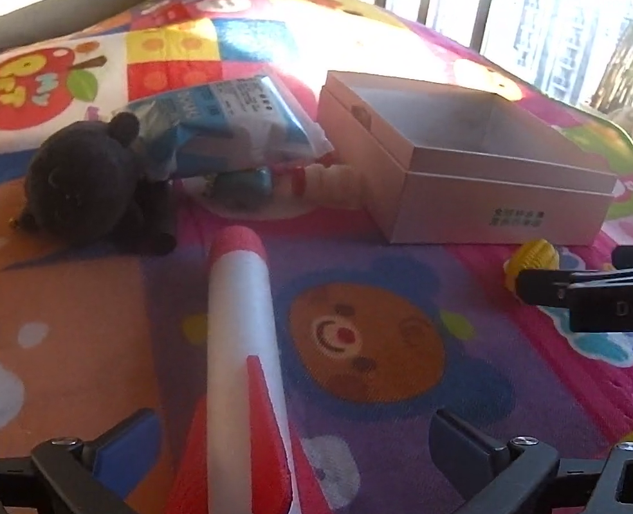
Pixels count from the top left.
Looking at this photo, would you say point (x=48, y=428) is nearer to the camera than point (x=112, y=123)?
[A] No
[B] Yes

B

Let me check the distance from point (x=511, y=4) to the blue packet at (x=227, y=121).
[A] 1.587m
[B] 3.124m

B

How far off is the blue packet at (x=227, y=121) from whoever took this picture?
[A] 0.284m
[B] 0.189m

A

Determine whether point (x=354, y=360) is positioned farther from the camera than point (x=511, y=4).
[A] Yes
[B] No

B

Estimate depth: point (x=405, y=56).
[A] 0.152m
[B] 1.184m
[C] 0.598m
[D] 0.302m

C

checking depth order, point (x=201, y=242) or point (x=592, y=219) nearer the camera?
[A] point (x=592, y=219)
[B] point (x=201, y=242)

B

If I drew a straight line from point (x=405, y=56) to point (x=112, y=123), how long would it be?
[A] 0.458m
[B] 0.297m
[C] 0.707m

A

